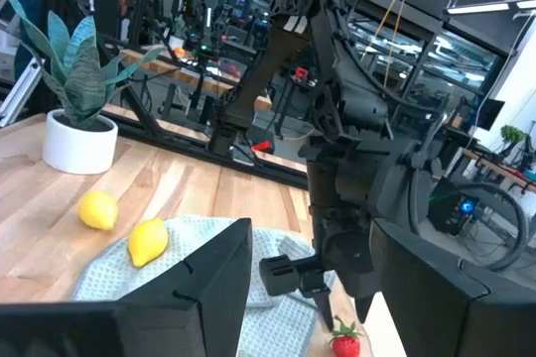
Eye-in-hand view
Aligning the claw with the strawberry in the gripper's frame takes 50 millimetres right and 257 millimetres down.
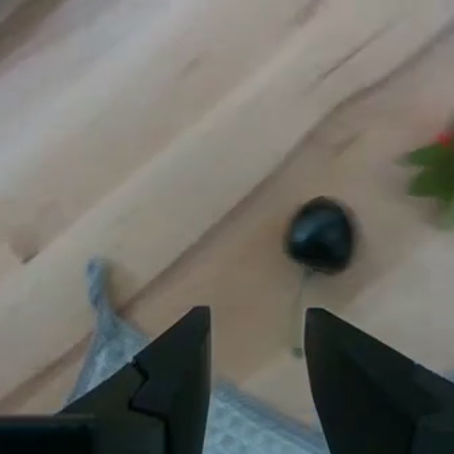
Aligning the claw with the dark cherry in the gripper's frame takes 23 millimetres right and 8 millimetres up.
